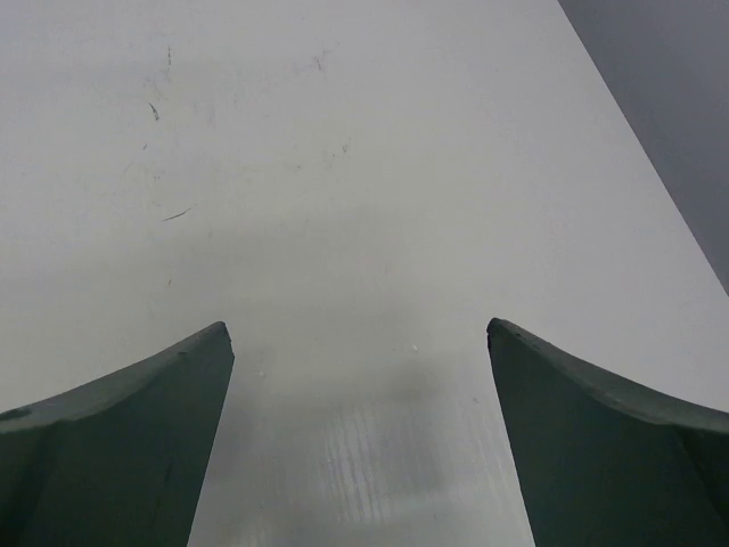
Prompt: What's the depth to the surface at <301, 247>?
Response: 0.245 metres

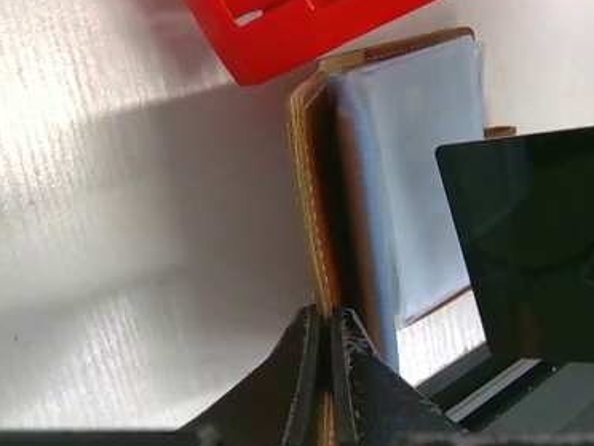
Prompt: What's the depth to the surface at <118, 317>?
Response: 0.177 metres

